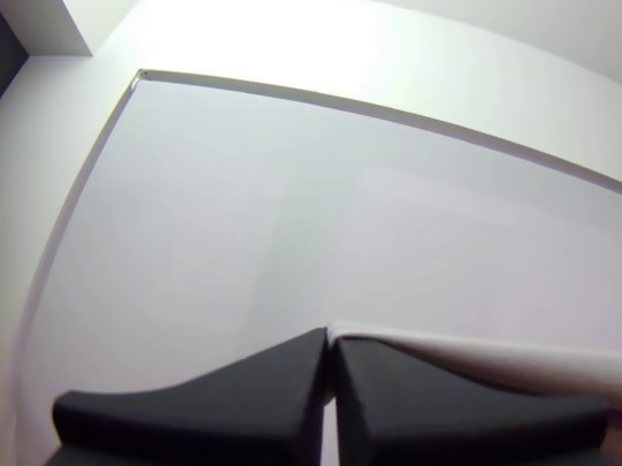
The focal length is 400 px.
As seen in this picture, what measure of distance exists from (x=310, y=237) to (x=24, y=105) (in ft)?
3.26

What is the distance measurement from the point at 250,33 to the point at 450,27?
0.55 metres

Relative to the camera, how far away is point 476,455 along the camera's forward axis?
1.52 inches

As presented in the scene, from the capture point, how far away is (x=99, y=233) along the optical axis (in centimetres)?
79.7

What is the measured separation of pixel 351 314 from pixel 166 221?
1.396ft

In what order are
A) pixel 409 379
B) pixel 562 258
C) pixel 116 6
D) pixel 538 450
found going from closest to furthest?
pixel 538 450
pixel 409 379
pixel 562 258
pixel 116 6

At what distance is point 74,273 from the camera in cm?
76.7

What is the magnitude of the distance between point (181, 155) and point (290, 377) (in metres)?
0.86

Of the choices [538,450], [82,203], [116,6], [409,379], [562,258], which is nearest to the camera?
[538,450]

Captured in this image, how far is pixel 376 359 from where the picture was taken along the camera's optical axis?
0.239 feet

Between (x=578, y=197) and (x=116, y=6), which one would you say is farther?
(x=116, y=6)

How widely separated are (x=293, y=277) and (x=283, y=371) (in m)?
0.68

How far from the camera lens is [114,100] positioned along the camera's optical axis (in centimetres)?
92.1

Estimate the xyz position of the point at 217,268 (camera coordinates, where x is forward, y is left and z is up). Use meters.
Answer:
(0.762, 0.184, -0.070)

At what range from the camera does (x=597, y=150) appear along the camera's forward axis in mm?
793

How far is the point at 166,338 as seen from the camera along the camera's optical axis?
720mm

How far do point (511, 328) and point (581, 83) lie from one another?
2.391 feet

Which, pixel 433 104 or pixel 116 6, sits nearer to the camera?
pixel 433 104

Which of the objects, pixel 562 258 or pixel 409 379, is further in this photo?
pixel 562 258

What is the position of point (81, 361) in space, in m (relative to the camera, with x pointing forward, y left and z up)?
(0.702, 0.484, -0.268)

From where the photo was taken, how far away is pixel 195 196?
2.678 ft

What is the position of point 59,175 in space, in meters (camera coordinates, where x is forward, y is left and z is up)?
(0.849, 0.634, 0.145)

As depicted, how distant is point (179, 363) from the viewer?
0.70 meters
